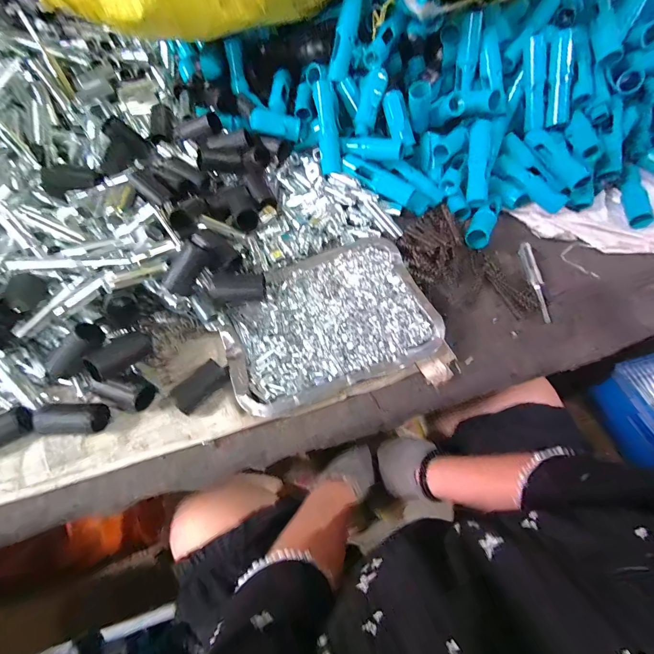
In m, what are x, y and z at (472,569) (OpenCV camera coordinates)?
(0.102, 0.170, 0.237)

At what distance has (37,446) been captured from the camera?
374 mm

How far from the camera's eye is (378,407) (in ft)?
1.274

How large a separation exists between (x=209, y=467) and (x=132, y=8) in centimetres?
60.5

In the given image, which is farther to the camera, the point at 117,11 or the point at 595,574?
the point at 117,11

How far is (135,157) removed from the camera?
0.539 meters

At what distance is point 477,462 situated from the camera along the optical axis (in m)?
0.435

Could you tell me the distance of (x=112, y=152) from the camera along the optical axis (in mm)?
511

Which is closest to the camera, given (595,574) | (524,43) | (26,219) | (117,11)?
(595,574)

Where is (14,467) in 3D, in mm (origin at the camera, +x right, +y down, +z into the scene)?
(-337, 152, 364)

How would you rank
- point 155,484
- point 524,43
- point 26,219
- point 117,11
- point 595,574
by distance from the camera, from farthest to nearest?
point 524,43, point 117,11, point 26,219, point 155,484, point 595,574

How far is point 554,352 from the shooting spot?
41.6 centimetres

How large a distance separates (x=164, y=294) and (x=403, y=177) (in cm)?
39.7

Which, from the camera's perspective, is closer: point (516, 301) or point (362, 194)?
point (516, 301)

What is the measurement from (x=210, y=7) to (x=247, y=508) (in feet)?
2.328

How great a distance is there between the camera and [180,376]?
0.403 metres

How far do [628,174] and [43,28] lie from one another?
101.3 centimetres

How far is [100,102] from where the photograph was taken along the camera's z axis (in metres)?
0.595

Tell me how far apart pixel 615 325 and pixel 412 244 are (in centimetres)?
26.1

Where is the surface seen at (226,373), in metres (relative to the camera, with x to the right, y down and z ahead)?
(-0.117, 0.054, 0.391)

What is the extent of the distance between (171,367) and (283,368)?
0.138 metres

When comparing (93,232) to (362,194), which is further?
(362,194)

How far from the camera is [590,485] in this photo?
288 mm
